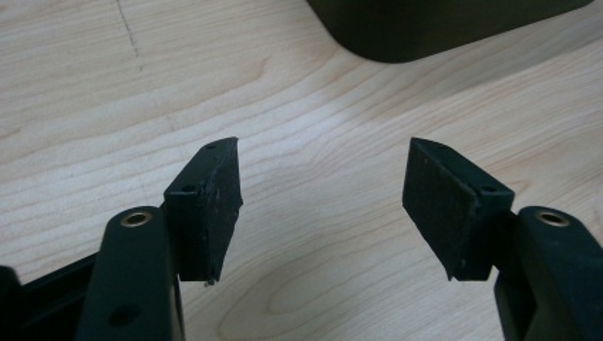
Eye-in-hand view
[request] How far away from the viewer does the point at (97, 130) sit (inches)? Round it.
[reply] 6 in
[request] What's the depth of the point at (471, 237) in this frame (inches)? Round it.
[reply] 3 in
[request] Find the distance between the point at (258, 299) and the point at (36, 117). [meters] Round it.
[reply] 0.15 m
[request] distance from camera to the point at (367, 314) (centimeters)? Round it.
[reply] 13 cm
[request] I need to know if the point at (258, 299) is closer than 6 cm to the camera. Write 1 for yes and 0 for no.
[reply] 0
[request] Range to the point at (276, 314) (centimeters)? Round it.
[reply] 13 cm
